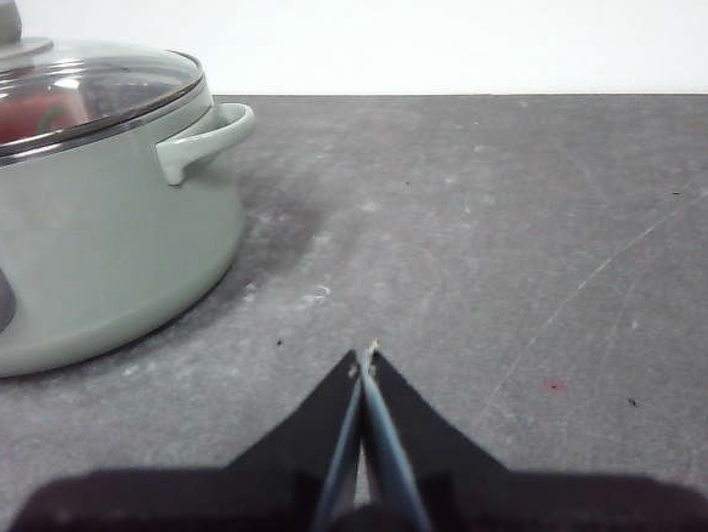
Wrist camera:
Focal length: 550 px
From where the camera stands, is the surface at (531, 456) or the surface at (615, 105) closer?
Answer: the surface at (531, 456)
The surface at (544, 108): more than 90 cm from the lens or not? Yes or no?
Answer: no
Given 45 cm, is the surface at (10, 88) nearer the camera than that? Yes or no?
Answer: yes
